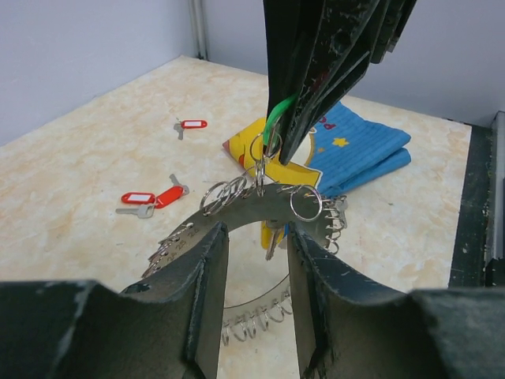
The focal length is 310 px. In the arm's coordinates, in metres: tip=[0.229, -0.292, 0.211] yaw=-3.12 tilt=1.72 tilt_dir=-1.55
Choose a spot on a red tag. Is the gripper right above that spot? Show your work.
Red tag: pixel (169, 197)
Where the gripper would land: (266, 373)
Error right in the picture ≈ -0.134 m
Error up in the picture ≈ 0.221 m
Picture right, in the arm's axes = (cos(yaw), sin(yaw)) = (cos(-3.12), sin(-3.12)) = (-1.000, -0.022)
Picture up, in the arm's axes = (-sin(yaw), cos(yaw)) = (0.022, -1.000)
Move = error right × picture right + error up × picture up = -0.134 × (-1.000, -0.022) + 0.221 × (0.022, -1.000) = (0.139, -0.218) m
Target = tip + move = (0.229, -0.292) + (0.139, -0.218) = (0.368, -0.510) m
Length of the move = √(0.139² + (-0.218)²) = 0.259 m
Lined up (within 0.02 m)? 0.259 ≥ 0.02, so no
